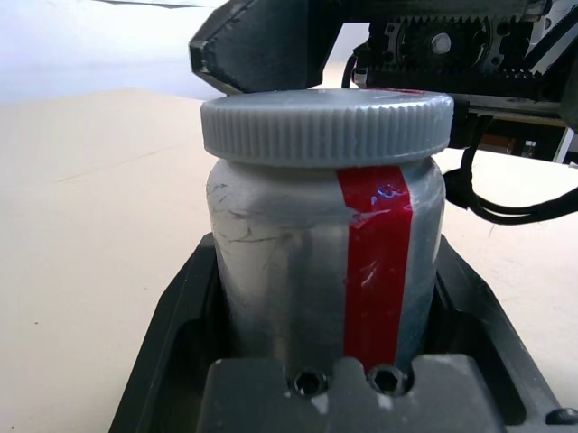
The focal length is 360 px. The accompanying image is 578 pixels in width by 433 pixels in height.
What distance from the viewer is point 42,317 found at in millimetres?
219

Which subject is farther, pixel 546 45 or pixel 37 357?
pixel 37 357

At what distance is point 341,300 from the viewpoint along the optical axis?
0.076 m

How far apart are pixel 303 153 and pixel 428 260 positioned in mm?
37

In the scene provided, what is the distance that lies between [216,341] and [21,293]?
0.721 feet

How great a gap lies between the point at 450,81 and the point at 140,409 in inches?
5.41

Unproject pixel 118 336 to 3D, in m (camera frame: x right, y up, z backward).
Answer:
(-0.101, -0.070, -0.210)

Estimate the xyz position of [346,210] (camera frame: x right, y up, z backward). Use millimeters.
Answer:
(11, 1, -68)

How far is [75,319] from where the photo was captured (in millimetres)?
219

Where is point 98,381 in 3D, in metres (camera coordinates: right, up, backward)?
(-0.099, -0.085, -0.184)

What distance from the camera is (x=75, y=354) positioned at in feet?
0.646

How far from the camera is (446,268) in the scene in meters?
0.092

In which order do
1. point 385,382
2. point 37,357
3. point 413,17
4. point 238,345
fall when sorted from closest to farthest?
point 385,382, point 238,345, point 413,17, point 37,357

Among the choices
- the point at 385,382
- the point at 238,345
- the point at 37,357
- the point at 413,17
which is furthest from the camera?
the point at 37,357

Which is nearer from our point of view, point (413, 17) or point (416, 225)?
point (416, 225)

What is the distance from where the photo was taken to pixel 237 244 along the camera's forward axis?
0.079 m

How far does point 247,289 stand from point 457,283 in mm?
51

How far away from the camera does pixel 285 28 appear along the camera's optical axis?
0.384ft

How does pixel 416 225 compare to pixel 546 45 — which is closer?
pixel 416 225

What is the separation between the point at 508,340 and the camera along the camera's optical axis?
0.070m

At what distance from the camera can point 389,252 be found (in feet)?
0.236

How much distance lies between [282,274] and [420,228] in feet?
0.098

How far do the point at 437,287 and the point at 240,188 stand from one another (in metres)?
0.054
